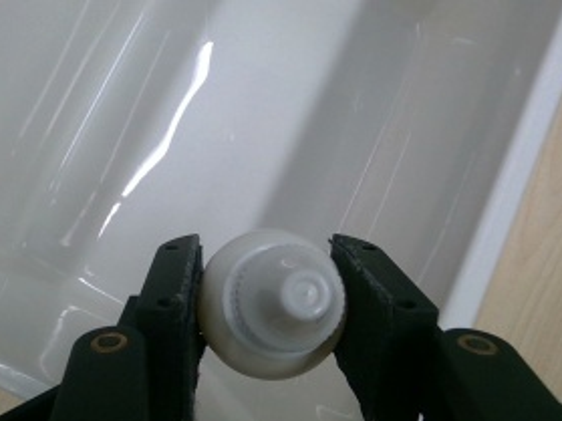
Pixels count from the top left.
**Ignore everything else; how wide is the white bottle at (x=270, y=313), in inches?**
roughly 1.1 in

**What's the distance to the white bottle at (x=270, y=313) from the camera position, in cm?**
roughly 8.0 cm

